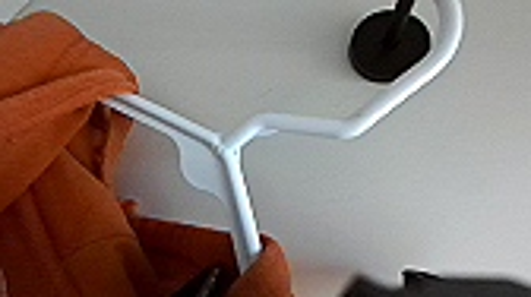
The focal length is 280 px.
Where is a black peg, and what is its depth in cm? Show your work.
Location: (390, 42)
Opposite edges: (351, 62), (424, 26)
Size in the image = sqrt((424 - 351)^2 + (62 - 26)^2) = 81 px
Physical size ≈ 4.7 cm
Distance = focal length * physical size / size in the image = 280 * 4.7 / 81 = 16.2 cm
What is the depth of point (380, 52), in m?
0.170
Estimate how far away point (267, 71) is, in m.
0.188
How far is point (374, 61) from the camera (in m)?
0.171
